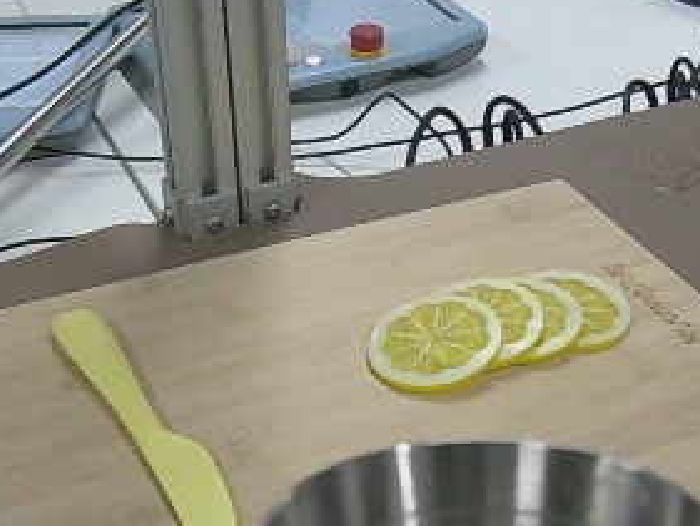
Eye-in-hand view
(1) Estimate the distance between the camera and the surface at (322, 285).
A. 45.7 inches
B. 21.4 inches
C. 31.2 inches
Solution: B
(2) How far from the camera would you say the surface at (449, 56) is?
A. 22.0 inches
B. 40.0 inches
Solution: B
(3) does the camera sit more than 50 inches from the surface at (594, 140)
A. Yes
B. No
Solution: B
(4) Depth comparison between the surface at (66, 138) and the surface at (95, 345): which is farther?
A. the surface at (66, 138)
B. the surface at (95, 345)
Solution: A
(5) I'd like the distance from the camera to the surface at (374, 395).
A. 12.9 inches
B. 18.7 inches
C. 27.1 inches
Solution: B
(6) What's the camera depth reading for the surface at (402, 417)?
A. 18.3 inches
B. 9.5 inches
Solution: A
